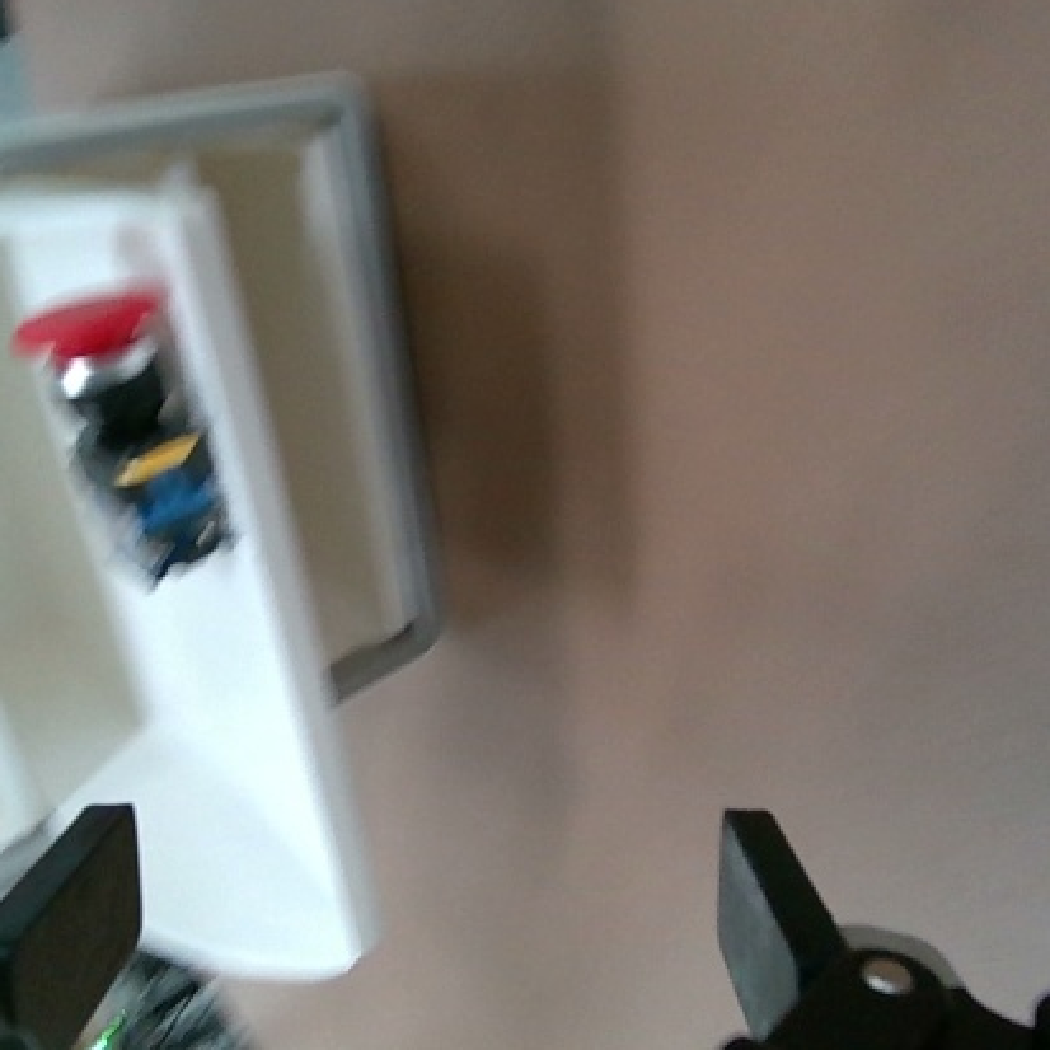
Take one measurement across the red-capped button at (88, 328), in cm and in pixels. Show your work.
Physical size ≈ 3.9 cm
Edge pixels: (13, 346), (157, 312)
Size in pixels = sqrt((157 - 13)^2 + (346 - 312)^2) = 148 px
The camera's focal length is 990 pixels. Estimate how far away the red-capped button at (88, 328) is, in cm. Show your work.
Depth = focal length * physical size / size in pixels = 990 * 3.9 / 148 = 26.1 cm
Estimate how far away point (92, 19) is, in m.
0.602
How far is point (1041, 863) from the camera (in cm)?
29.2
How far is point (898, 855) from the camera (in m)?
0.334
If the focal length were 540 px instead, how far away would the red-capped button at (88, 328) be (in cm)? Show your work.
Depth = focal length * physical size / size in pixels = 540 * 3.9 / 148 = 14.2 cm
